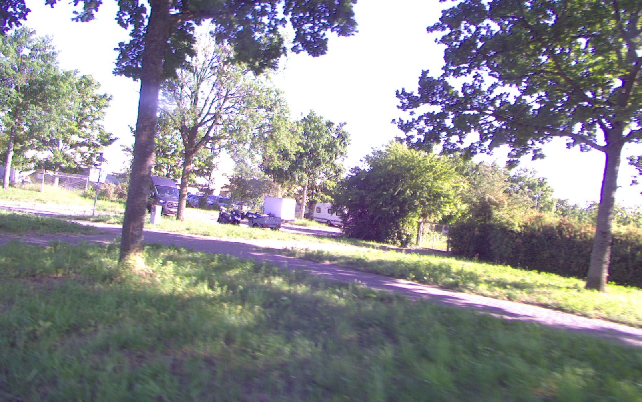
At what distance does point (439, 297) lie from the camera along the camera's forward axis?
717 cm

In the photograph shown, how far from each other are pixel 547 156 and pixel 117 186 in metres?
38.1

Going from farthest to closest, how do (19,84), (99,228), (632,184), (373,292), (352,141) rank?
(352,141) > (19,84) > (99,228) > (632,184) > (373,292)

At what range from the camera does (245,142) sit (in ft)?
53.5

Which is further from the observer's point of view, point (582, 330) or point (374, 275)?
point (374, 275)

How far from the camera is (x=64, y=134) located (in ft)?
106

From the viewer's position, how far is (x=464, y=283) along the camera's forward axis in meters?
8.59

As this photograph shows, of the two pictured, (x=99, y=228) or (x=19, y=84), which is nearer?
(x=99, y=228)

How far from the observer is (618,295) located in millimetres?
8712

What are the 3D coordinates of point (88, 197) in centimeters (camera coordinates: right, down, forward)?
(-1842, -24, 3213)

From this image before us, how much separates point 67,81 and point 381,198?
71.8 feet

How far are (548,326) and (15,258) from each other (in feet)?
26.3

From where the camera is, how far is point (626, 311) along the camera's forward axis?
7265 millimetres

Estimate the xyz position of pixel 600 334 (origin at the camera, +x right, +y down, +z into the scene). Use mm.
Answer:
(4264, 1952, 5795)

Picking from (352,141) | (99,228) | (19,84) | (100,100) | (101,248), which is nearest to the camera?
(101,248)

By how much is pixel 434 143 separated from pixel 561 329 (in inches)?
287

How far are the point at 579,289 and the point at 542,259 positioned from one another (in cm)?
737

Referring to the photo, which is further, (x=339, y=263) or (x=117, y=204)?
(x=117, y=204)

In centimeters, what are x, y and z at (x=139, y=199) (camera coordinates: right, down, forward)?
(-270, -1, 600)

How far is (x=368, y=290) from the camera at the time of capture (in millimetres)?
6386

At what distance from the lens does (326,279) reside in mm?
7327

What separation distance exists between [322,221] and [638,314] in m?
40.9

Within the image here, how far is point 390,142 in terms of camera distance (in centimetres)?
2296
